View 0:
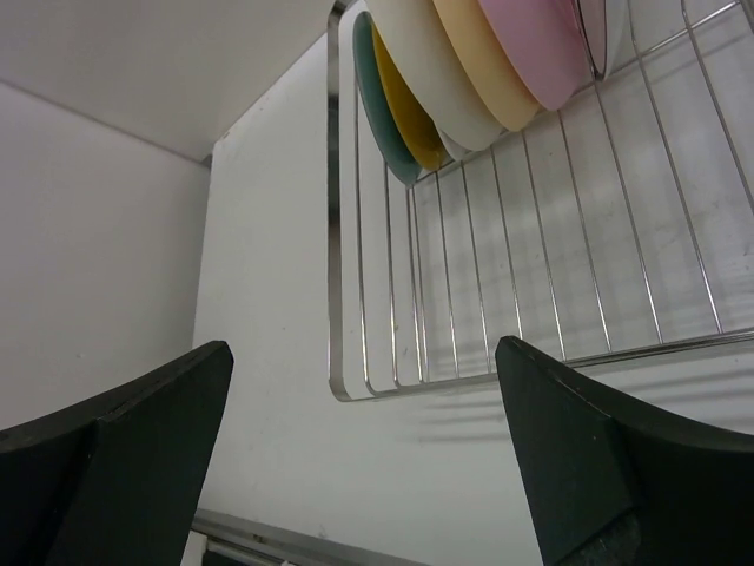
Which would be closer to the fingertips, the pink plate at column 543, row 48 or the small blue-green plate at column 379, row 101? the pink plate
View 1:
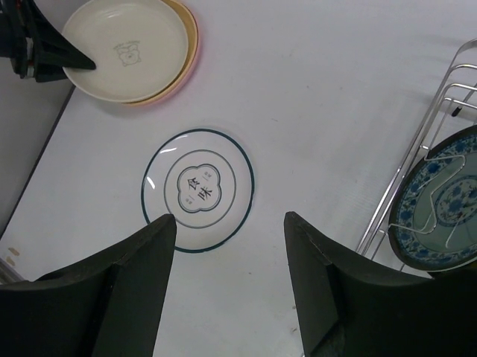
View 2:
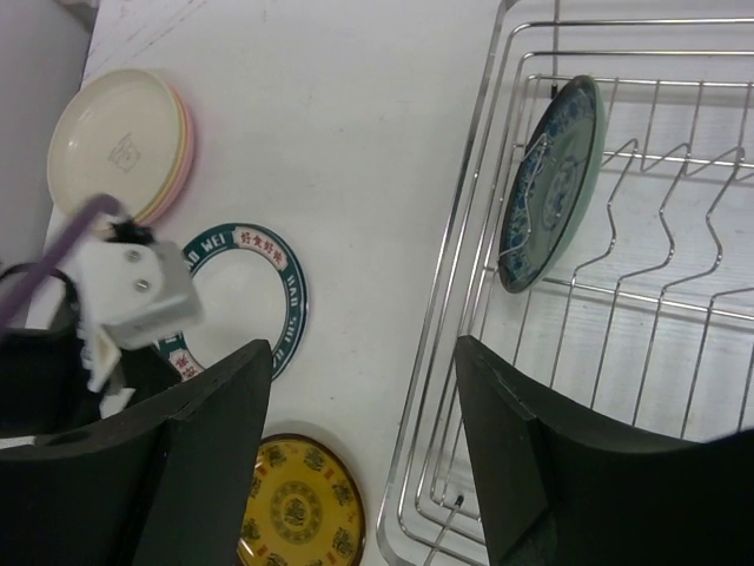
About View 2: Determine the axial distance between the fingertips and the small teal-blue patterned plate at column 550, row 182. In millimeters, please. about 176 mm
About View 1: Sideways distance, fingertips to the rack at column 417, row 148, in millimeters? right 221 mm
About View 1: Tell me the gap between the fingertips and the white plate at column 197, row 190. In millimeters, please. about 290 mm
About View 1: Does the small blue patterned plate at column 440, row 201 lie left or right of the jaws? right
